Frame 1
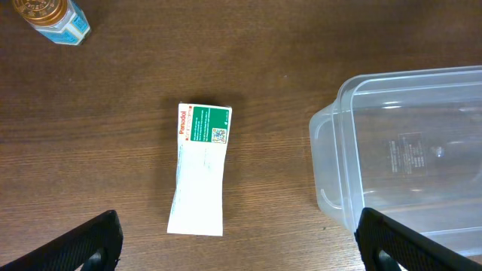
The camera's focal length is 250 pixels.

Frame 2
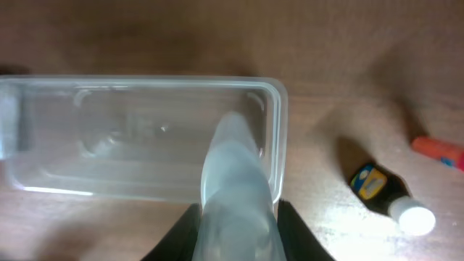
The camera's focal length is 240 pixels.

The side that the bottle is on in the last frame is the right.
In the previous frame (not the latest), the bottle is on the left.
